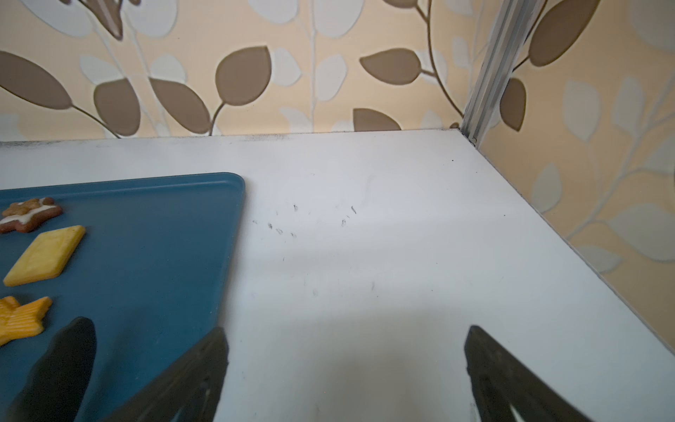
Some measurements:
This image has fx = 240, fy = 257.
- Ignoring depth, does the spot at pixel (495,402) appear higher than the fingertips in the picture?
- No.
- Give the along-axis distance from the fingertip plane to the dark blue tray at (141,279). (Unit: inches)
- 4.0in.
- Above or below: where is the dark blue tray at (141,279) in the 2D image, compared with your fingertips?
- Above.
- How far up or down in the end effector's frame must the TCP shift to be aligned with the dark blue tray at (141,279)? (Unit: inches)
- 2.5in down.
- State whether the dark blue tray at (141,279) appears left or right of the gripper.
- Left.
